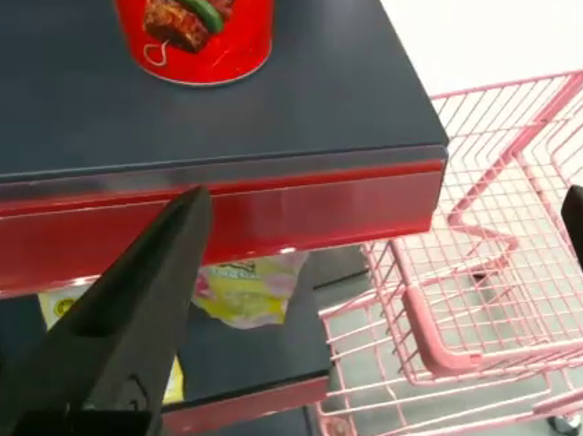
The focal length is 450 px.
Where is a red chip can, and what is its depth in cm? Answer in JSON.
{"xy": [193, 10], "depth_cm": 18.1}
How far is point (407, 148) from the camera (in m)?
0.211
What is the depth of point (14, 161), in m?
0.171
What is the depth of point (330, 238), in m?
0.231
